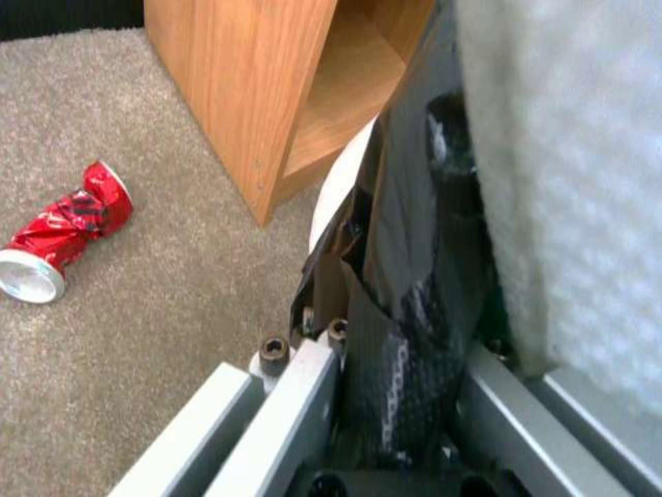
### depth of pixel x=97, y=56 relative to pixel x=296, y=468, how much more
(A) 10.8 cm
(B) 38.8 cm
(C) 20.5 cm
B

### The crushed red drink can near x=58, y=235 and pixel x=190, y=317: which is further from the camera?
(A) pixel x=190, y=317
(B) the crushed red drink can near x=58, y=235
A

### Is it the case that pixel x=540, y=262 is closer to the camera than pixel x=321, y=85?
(A) No
(B) Yes
B

